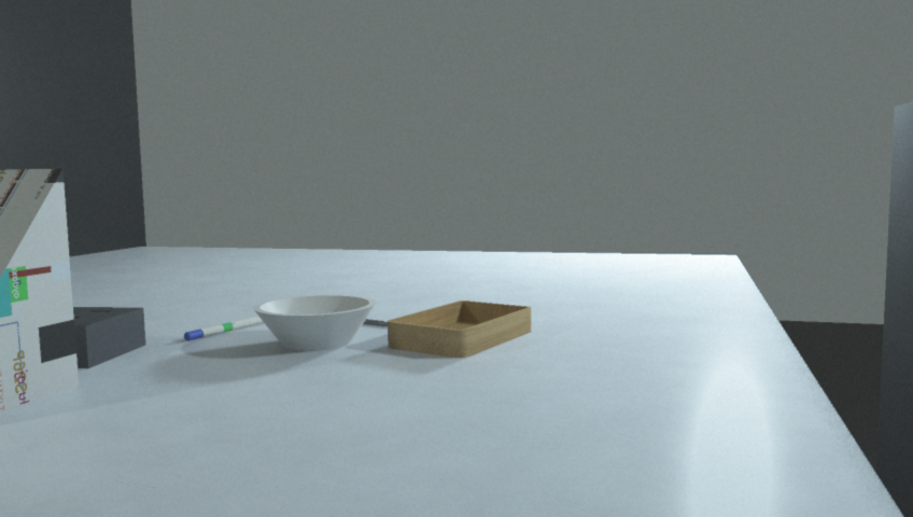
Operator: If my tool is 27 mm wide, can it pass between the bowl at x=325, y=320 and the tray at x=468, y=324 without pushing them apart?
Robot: No.
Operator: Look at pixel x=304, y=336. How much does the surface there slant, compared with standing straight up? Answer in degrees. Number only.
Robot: 35
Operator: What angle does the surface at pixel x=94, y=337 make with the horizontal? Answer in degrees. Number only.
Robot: 90
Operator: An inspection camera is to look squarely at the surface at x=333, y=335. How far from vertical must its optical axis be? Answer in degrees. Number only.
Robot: 55
